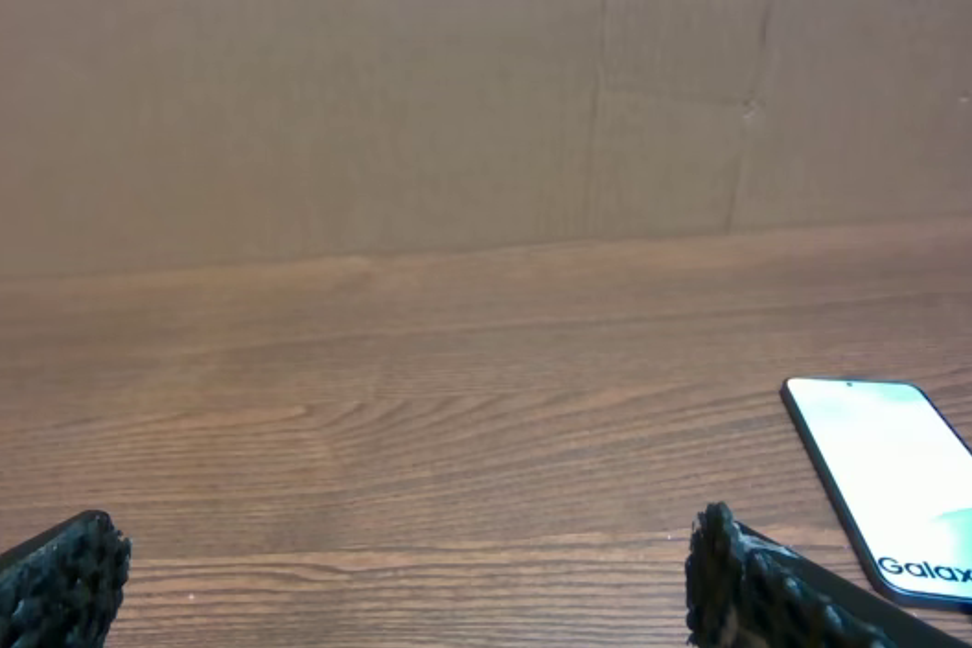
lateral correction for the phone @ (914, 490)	right
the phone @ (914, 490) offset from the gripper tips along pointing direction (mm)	153
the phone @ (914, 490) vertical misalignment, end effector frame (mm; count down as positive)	122
